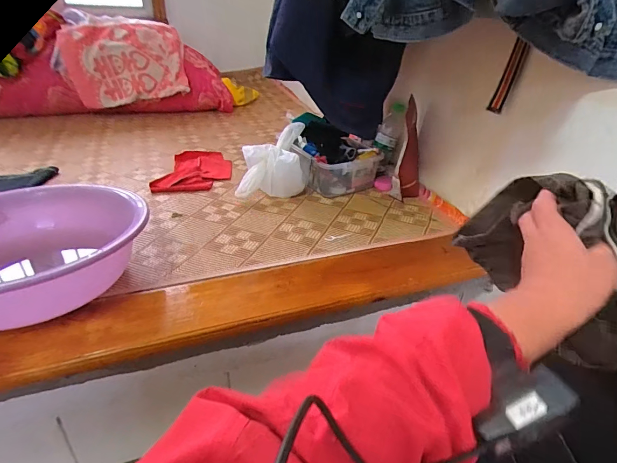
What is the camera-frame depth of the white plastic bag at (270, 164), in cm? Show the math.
Edges: (291, 123), (291, 197)
Physical size across the line of sight: about 20.0 cm
Apparent size = 197 - 123 = 74 px
Focal length: about 370 px
Depth = focal length * physical size / apparent size = 370 * 20.0 / 74 = 100.0 cm
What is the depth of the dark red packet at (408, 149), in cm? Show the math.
Edges: (412, 95), (398, 200)
Physical size across the line of sight: about 27.0 cm
Apparent size = sqrt((412 - 398)^2 + (200 - 95)^2) = 106 px
Depth = focal length * physical size / apparent size = 370 * 27.0 / 106 = 94.2 cm
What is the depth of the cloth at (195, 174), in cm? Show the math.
Edges: (150, 181), (230, 178)
Physical size across the line of sight: about 23.6 cm
Apparent size = sqrt((230 - 150)^2 + (181 - 178)^2) = 80 px
Depth = focal length * physical size / apparent size = 370 * 23.6 / 80 = 109.2 cm
